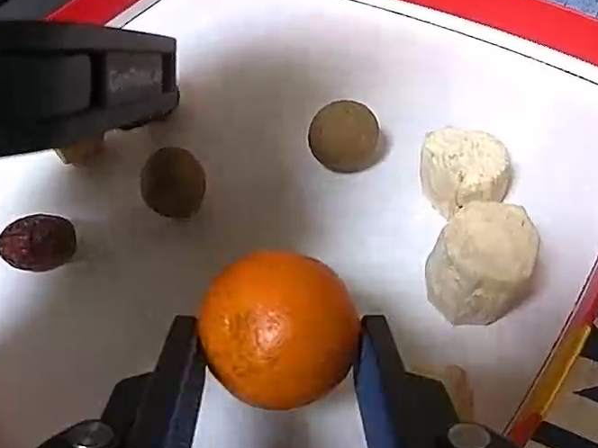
Along the camera's left-right direction, which way would the date have to move to get farther from the orange at (278, 329): left or right? -> left
Putting the orange at (278, 329) into the spot the date currently occupies means moving it which way in the image, left or right? -> left
